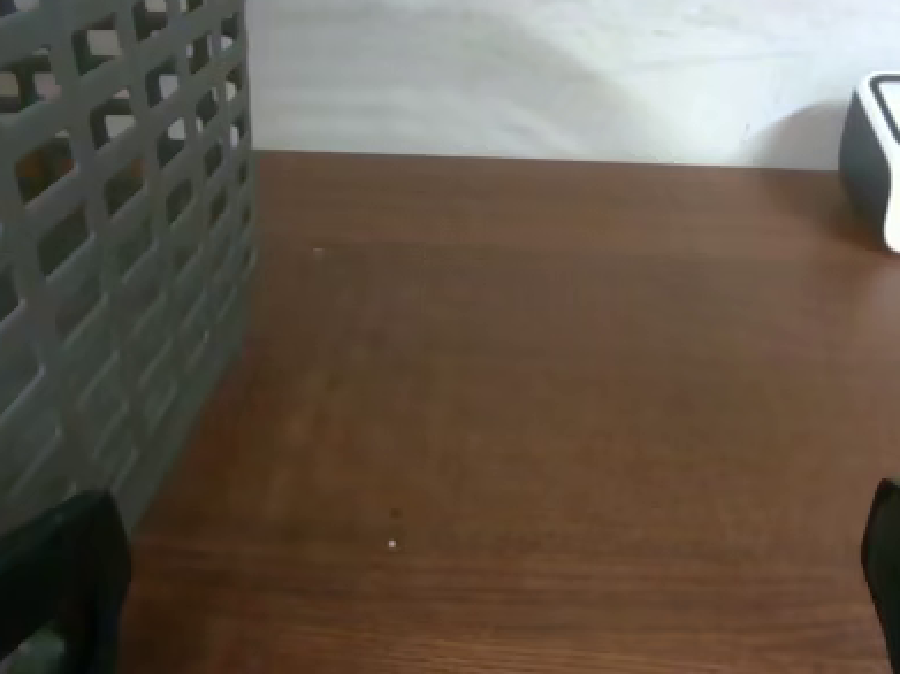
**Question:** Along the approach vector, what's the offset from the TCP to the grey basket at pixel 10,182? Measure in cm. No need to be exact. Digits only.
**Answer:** 10

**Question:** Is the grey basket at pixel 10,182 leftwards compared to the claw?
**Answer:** Yes.

